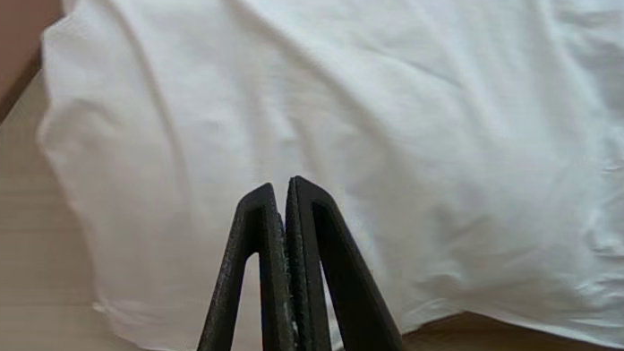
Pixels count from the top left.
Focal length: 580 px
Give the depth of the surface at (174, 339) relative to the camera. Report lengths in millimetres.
Somewhere near 737 mm.
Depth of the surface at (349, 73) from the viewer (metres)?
Maybe 0.547 m.
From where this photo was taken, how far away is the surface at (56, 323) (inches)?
Approximately 35.9 in.
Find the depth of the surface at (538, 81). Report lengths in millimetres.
548 mm from the camera.
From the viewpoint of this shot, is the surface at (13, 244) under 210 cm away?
Yep.
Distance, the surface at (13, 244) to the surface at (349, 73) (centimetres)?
Approximately 84.2 cm.
